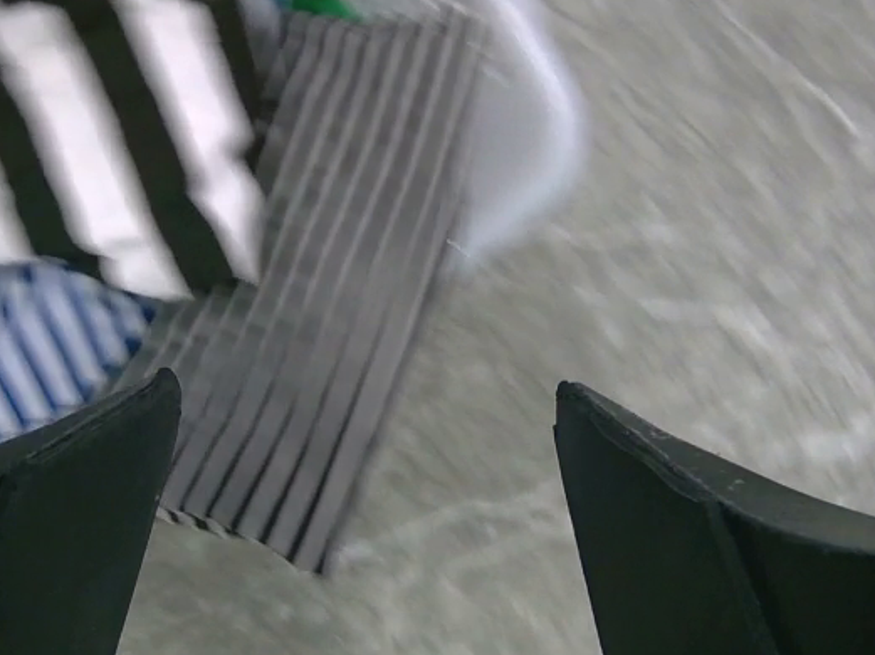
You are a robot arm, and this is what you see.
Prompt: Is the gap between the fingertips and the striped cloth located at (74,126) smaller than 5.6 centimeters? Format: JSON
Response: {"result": false}

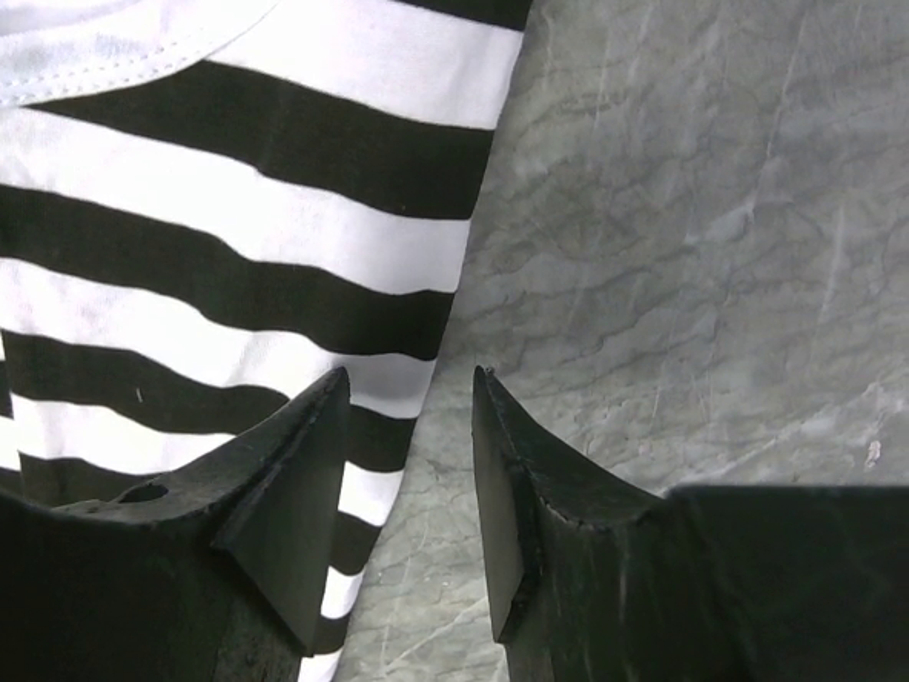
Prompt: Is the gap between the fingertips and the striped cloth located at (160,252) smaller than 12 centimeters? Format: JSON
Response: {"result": true}

